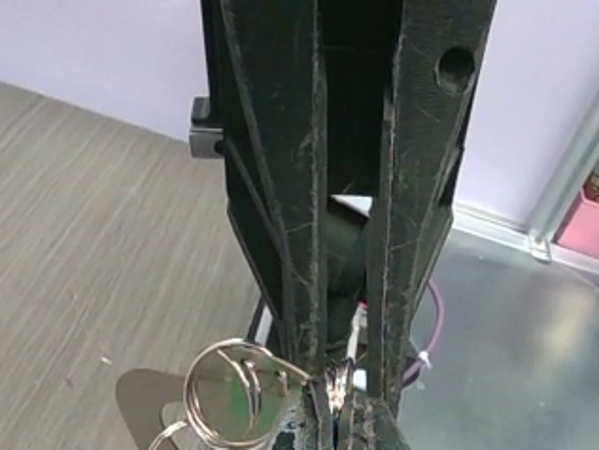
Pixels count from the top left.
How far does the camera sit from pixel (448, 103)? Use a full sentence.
Looking through the camera, pixel (448, 103) is about 6.2 inches away.
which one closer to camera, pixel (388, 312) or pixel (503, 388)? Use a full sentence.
Between pixel (388, 312) and pixel (503, 388), the one that comes first in depth is pixel (388, 312).
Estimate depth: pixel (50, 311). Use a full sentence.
The picture puts pixel (50, 311) at a depth of 23.6 inches.
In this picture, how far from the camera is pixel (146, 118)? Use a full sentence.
The depth of pixel (146, 118) is 35.0 inches.
